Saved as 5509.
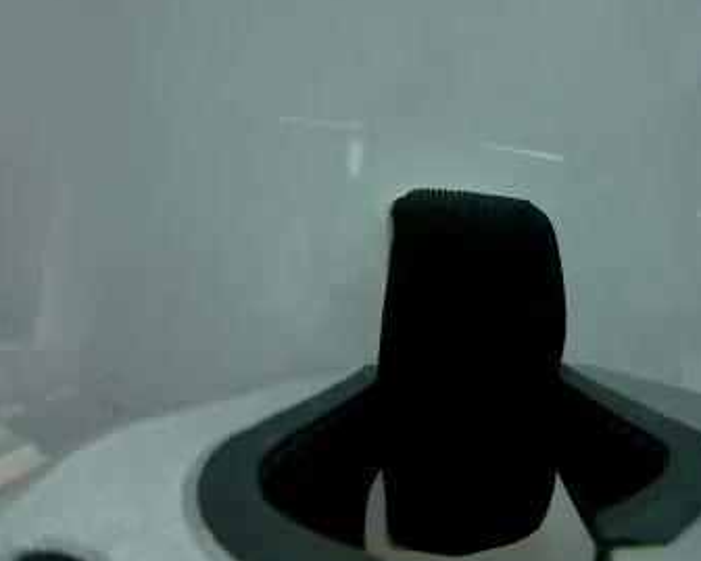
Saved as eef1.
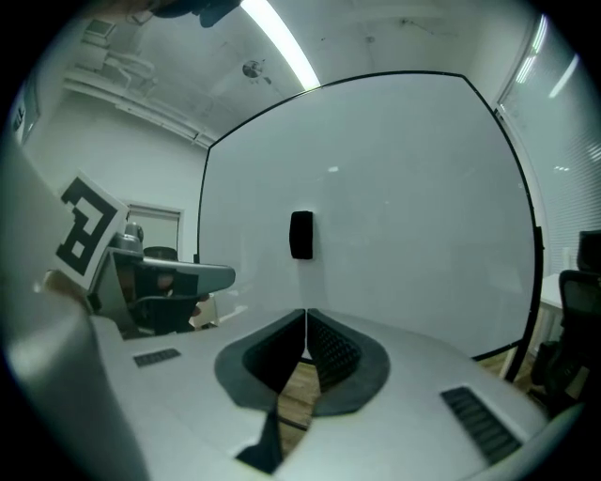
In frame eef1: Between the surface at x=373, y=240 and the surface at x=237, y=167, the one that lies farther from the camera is the surface at x=237, y=167.
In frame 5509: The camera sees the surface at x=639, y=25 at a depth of 4.6 inches.
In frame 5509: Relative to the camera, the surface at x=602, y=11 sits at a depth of 4.7 inches.
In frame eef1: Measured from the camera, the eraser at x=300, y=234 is 12.5 inches away.
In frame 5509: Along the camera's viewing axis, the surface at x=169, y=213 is 4.8 inches out.
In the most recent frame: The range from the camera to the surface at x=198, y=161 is 72.1 inches.
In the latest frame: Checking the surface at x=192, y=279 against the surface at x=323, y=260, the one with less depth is the surface at x=192, y=279.
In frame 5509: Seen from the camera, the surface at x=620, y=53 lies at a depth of 4.6 inches.
